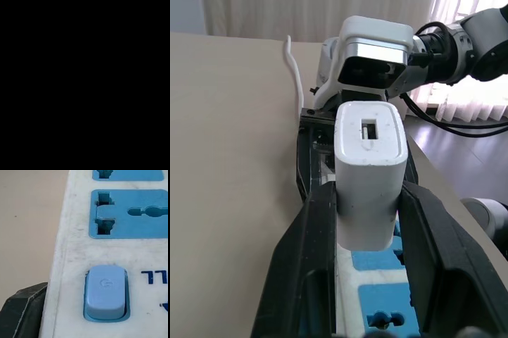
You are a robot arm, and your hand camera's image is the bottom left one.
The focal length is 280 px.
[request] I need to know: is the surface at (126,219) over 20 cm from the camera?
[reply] no
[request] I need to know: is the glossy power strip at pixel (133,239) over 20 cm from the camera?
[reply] no
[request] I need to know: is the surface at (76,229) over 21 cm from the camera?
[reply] no
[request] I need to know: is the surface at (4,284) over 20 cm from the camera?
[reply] no
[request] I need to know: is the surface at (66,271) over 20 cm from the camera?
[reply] no
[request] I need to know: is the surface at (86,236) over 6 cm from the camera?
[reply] yes
